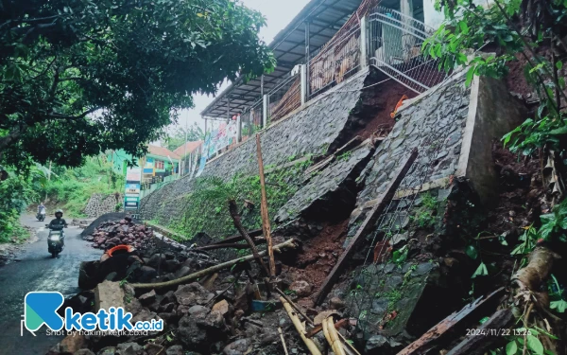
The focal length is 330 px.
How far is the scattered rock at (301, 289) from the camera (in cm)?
502.3
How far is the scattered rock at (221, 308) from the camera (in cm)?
407.8
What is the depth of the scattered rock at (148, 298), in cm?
447.3
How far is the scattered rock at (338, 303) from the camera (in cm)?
410.5
